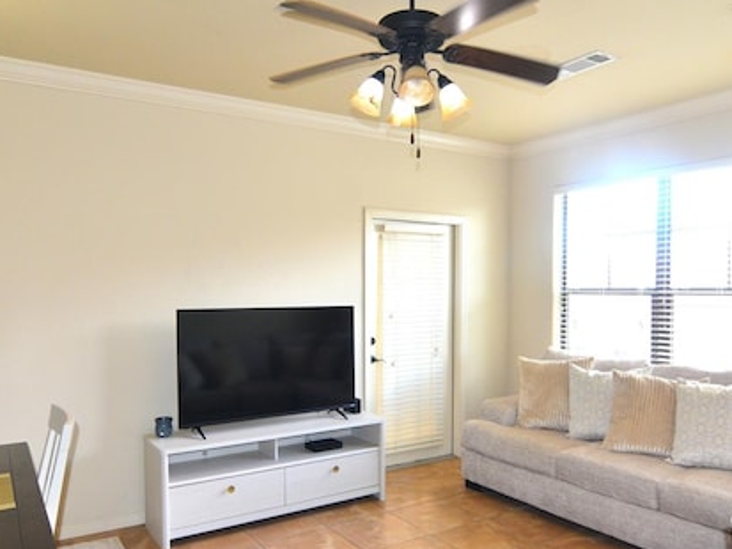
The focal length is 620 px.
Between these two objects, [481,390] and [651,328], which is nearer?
[651,328]

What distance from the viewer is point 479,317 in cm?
550

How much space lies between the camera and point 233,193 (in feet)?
14.0

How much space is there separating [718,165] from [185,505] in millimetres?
4046

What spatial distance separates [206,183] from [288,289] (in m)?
0.92

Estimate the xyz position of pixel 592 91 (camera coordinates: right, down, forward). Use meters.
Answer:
(1.48, -1.19, 4.04)

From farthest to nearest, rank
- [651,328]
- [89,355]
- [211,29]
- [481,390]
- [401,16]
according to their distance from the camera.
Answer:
[481,390] > [651,328] > [89,355] > [211,29] > [401,16]

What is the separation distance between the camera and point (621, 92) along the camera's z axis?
13.3 ft

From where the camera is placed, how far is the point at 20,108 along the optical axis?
3617 mm

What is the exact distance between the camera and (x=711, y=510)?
290 cm

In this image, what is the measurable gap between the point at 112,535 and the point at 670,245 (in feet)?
13.9

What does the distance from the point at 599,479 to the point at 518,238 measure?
2632mm

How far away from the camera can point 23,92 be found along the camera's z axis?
3.63 metres

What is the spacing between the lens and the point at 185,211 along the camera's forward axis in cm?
409

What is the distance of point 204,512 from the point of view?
3.63 metres

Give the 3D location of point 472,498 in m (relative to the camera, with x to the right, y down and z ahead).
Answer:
(0.76, 1.60, 4.30)

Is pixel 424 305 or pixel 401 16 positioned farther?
pixel 424 305

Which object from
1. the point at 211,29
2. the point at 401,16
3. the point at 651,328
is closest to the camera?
the point at 401,16

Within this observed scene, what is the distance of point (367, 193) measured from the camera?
4.88m

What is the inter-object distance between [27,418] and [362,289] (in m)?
2.41

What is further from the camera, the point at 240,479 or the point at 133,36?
the point at 240,479

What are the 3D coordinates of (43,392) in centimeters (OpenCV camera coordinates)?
(-187, 69, 361)

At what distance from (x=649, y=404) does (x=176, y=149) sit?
3.36 meters
